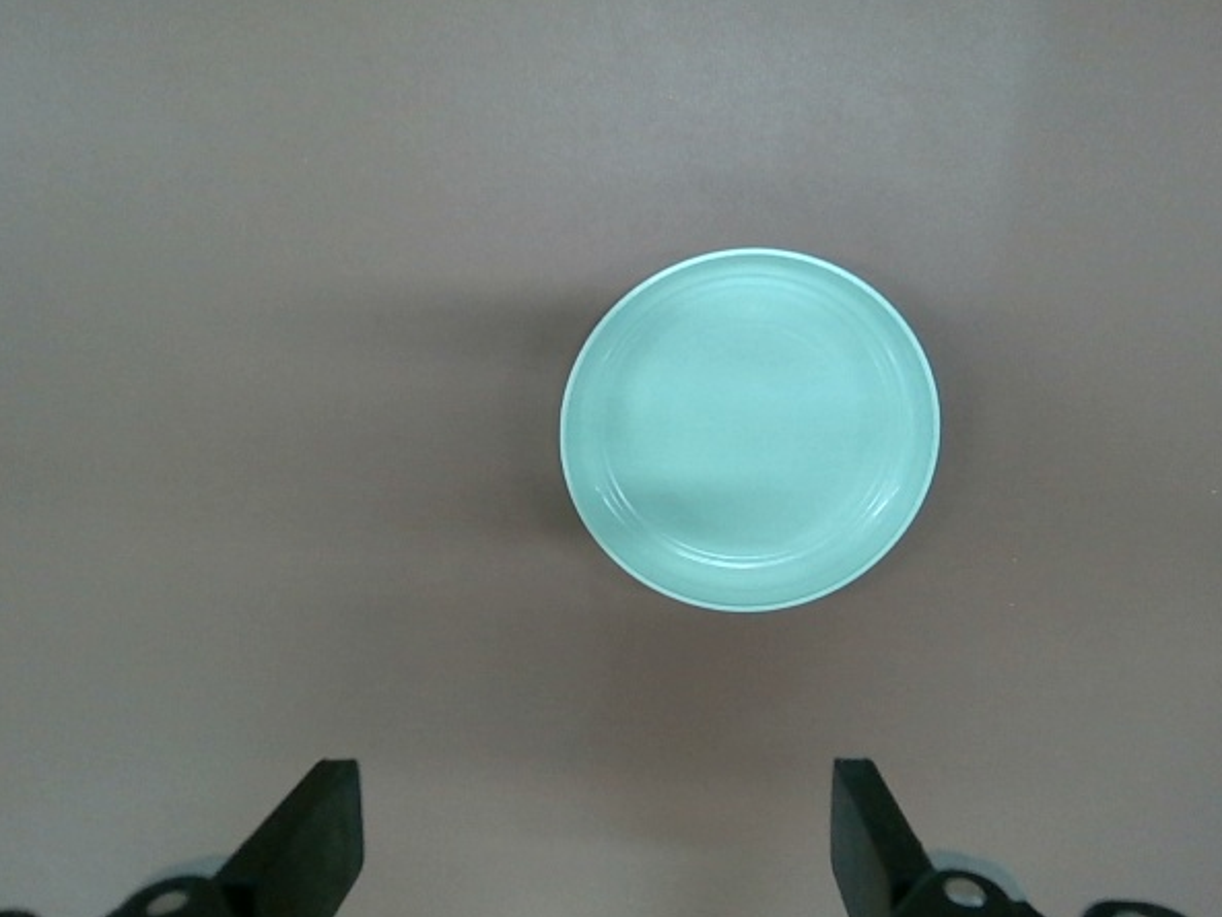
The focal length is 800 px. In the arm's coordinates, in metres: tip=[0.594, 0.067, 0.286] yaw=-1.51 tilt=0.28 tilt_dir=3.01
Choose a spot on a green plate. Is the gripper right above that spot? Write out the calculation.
Green plate: at (751, 413)
Where the gripper would land: (658, 400)
Offset right in the picture ≈ 0.050 m
Offset up in the picture ≈ -0.008 m
Picture right, in the arm's axes = (cos(yaw), sin(yaw)) = (cos(-1.51), sin(-1.51)) = (0.061, -0.998)
Picture up, in the arm's axes = (-sin(yaw), cos(yaw)) = (0.998, 0.061)
Move = offset right * picture right + offset up * picture up = 0.050 * (0.061, -0.998) + (-0.008) * (0.998, 0.061) = (-0.005, -0.050) m
New position = tip + move = (0.594, 0.067) + (-0.005, -0.050) = (0.589, 0.017) m
Length of the move = sqrt((-0.005)^2 + (-0.050)^2) = 0.050 m
Lined up (within 0.02 m)? 0.050 >= 0.02, so no
